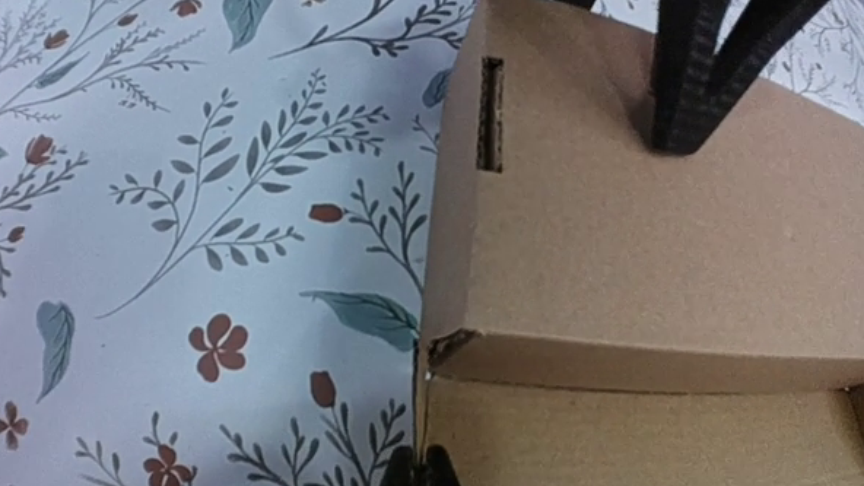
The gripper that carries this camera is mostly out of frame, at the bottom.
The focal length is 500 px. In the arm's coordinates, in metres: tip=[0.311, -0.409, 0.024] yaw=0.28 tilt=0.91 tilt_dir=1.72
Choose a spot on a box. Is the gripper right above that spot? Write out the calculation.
Box: pixel (653, 349)
Where the gripper would land: (403, 464)
Error right in the picture ≈ 0.040 m
Error up in the picture ≈ 0.021 m
Picture right, in the arm's axes = (cos(yaw), sin(yaw)) = (cos(0.28), sin(0.28)) = (0.961, 0.276)
Picture up, in the arm's axes = (-sin(yaw), cos(yaw)) = (-0.276, 0.961)
Move = error right * picture right + error up * picture up = 0.040 * (0.961, 0.276) + 0.021 * (-0.276, 0.961) = (0.033, 0.031) m
Goal = tip + move = (0.311, -0.409) + (0.033, 0.031) = (0.344, -0.378) m
Length of the move = sqrt(0.033^2 + 0.031^2) = 0.045 m
Lined up (within 0.02 m)? 0.045 >= 0.02, so no
